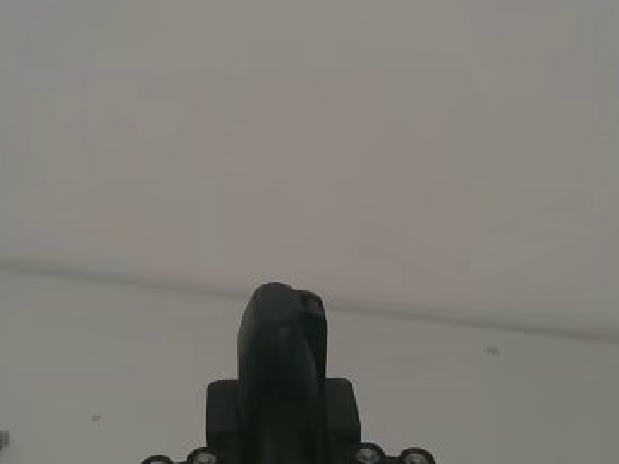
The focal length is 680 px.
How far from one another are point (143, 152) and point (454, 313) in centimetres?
34.3

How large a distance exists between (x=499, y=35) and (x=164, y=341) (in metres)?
0.378

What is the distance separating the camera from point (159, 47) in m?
0.573

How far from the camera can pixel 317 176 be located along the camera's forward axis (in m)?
0.623

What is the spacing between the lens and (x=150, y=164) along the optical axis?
2.055ft

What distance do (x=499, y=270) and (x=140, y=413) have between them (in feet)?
1.182

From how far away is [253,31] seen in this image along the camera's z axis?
563 millimetres

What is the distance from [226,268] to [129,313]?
0.355ft

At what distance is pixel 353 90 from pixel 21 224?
1.172 ft

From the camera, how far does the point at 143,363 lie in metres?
0.562

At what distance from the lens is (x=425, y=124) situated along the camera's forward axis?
595 millimetres

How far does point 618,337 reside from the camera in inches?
26.82

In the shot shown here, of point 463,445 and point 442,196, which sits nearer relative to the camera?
point 463,445

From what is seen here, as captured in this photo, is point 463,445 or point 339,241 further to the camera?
point 339,241

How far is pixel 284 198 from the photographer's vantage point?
0.635m

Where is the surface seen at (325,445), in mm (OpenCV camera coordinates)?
(4, 49, 154)

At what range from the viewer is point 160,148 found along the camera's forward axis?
0.618 m

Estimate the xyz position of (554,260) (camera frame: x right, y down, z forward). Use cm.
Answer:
(22.7, 2.7, 65.0)

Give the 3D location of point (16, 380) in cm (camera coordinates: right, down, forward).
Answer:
(-23.9, 12.1, 52.7)

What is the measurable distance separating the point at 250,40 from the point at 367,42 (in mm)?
96

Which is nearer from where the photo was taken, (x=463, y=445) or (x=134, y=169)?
(x=463, y=445)
